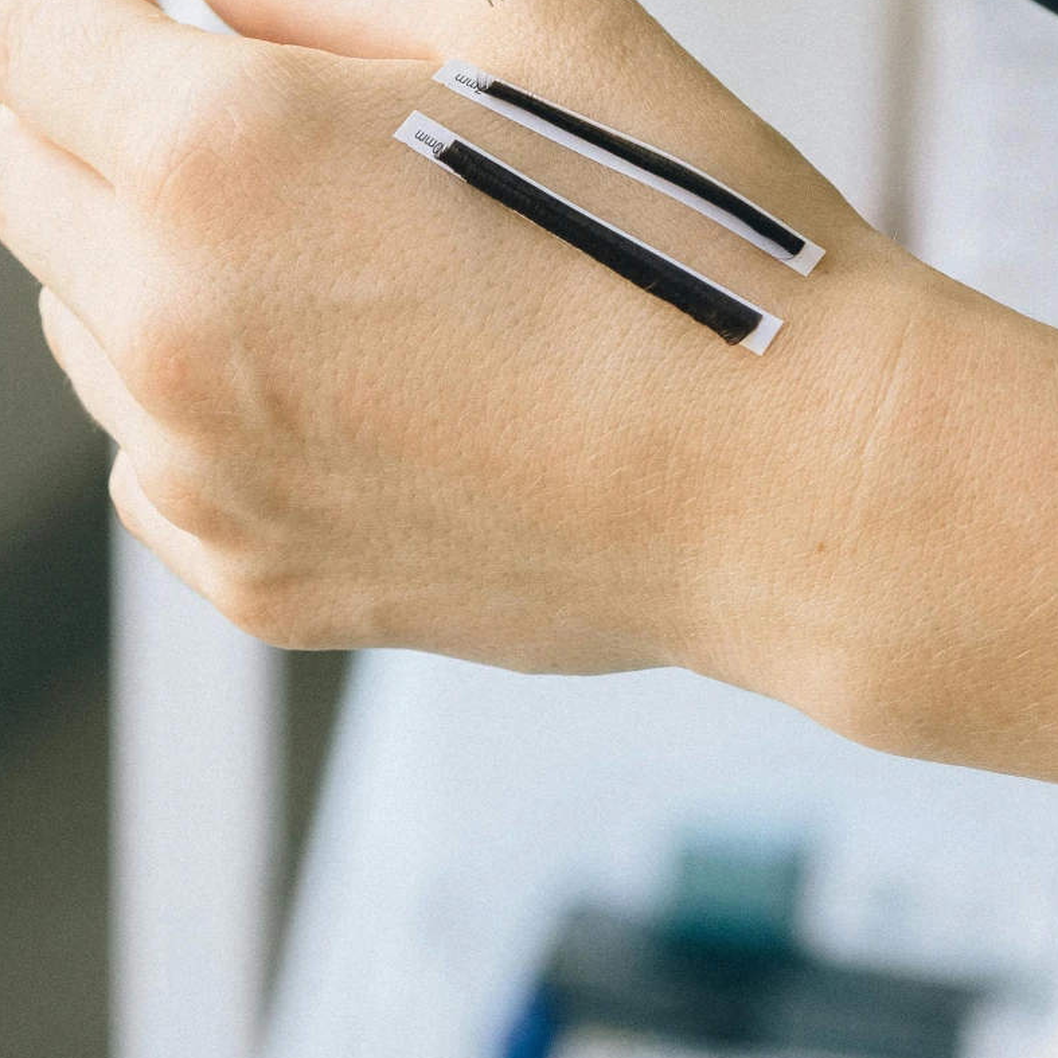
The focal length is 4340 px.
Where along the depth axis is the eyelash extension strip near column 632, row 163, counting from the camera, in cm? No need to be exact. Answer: 54cm
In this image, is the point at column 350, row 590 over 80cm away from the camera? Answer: No
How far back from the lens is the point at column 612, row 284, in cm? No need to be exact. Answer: 53cm
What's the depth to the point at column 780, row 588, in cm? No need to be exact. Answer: 53cm
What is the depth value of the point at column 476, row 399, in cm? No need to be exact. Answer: 53cm
